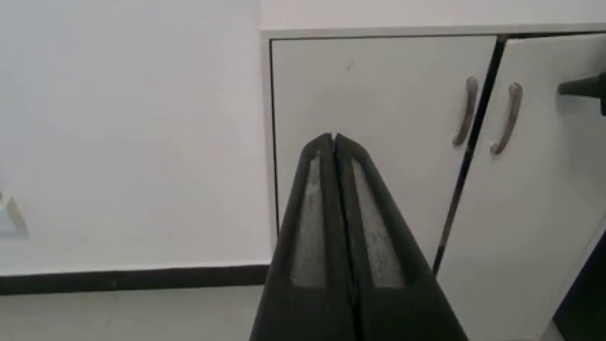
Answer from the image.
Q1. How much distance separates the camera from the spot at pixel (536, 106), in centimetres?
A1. 49.8 cm

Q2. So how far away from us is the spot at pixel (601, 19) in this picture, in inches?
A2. 17.5 in

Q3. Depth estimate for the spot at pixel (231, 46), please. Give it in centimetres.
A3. 68.6 cm

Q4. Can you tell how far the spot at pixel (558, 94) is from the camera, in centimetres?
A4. 49.0 cm

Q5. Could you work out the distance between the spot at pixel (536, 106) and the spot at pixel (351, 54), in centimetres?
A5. 22.3 cm

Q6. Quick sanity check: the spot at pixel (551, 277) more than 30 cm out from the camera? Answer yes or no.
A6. yes

